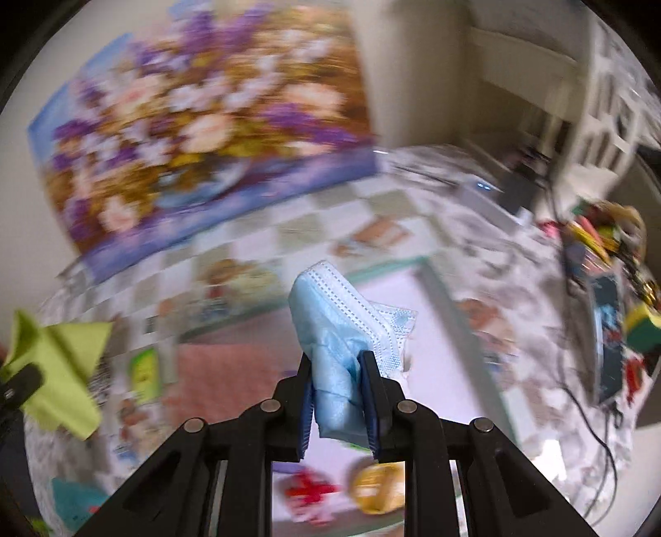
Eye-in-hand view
Give me the range from the camera to the pink cloth at pixel column 231, row 371. Roughly is fine. Write numbers in words.
Answer:
Twenty centimetres
I need to know: is the folded light blue face mask at pixel column 343, row 326 over 8 centimetres from the camera? Answer yes or no.
Answer:
Yes
Camera-wise, the point at column 311, row 191 or the point at column 332, row 276, which is closer?
Answer:
The point at column 332, row 276
Which is the closer of the two, the point at column 150, row 390 or the point at column 297, row 219?
Answer:
The point at column 150, row 390
depth from camera for the point at column 513, row 196
Roughly is fine. Write numbers in words.
Answer:
Twenty-seven centimetres
